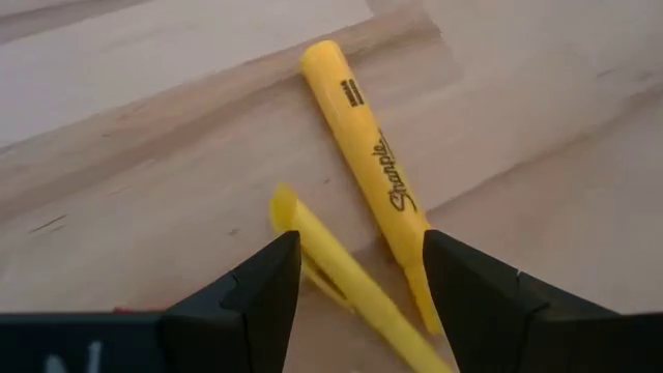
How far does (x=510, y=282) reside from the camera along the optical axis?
6.9 centimetres

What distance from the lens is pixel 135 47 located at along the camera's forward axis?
0.459 ft

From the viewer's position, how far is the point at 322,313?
0.13 metres

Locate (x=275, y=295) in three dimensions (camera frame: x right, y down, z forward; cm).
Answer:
(-1.3, 2.4, 7.6)

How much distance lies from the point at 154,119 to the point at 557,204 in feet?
0.58

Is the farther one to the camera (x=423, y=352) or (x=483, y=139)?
(x=483, y=139)

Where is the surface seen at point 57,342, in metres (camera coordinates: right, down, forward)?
(-0.029, 0.016, 0.034)

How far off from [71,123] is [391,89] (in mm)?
131

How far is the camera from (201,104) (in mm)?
138

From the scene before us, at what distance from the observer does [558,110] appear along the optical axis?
15.9cm

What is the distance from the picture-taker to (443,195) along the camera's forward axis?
0.14 meters

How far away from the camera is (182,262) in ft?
0.41

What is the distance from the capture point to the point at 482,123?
152 mm

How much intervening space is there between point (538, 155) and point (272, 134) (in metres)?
0.12

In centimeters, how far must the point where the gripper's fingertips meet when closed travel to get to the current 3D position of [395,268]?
3.0

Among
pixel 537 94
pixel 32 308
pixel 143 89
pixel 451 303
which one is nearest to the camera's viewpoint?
pixel 451 303

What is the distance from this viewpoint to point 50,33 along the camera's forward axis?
5.38 inches

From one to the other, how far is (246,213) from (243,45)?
75 millimetres

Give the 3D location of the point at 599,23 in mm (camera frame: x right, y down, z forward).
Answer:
(139, -87, 174)

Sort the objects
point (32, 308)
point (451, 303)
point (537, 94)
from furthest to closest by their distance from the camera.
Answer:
point (537, 94)
point (32, 308)
point (451, 303)

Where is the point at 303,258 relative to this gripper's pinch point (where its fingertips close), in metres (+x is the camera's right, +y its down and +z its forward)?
(-0.022, 0.007, 0.016)

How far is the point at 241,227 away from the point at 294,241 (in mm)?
40

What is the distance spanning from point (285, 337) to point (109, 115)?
11.2cm

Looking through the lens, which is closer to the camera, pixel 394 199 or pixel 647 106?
pixel 394 199

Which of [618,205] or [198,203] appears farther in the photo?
[618,205]

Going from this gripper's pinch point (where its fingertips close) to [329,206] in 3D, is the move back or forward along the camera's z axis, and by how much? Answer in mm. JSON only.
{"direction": "forward", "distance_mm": 26}

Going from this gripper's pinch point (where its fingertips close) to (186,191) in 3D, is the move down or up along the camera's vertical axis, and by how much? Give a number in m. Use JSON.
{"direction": "up", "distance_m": 0.019}
